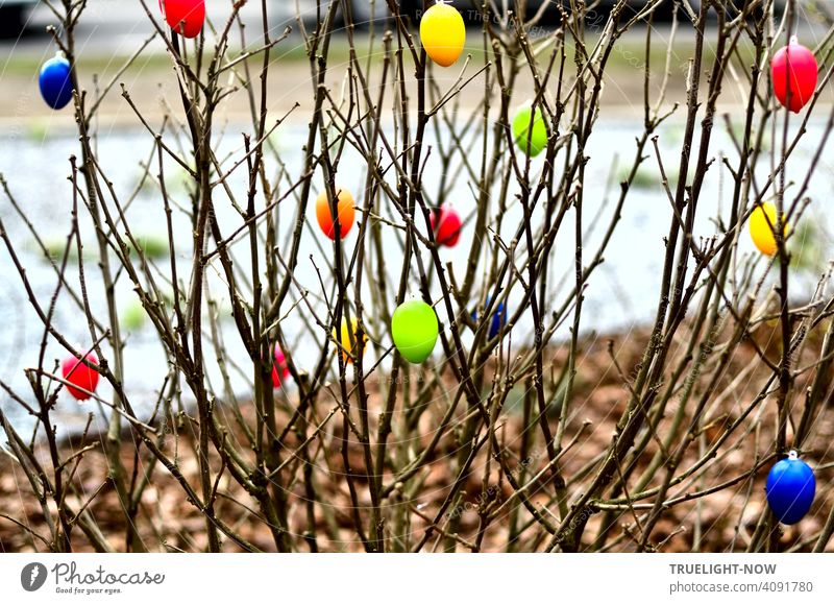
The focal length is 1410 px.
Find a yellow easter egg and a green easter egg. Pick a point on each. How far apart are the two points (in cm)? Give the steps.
Yellow easter egg: pixel (765, 228), depth: about 144.5 cm
Green easter egg: pixel (414, 330), depth: about 134.9 cm
Offset in the image plane: about 37.5 cm
Depth offset = 144.5 - 134.9 = 9.6 cm
Straight-line distance = sqrt(offset in the image plane^2 + depth offset^2) = sqrt(37.5^2 + 9.6^2) = 38.7 cm
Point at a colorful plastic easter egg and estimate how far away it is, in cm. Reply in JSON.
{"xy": [790, 489], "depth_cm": 132.2}
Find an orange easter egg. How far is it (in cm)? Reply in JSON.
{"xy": [342, 213], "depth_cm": 143.1}
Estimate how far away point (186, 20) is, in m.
1.31
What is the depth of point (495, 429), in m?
1.36
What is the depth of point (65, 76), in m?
1.45
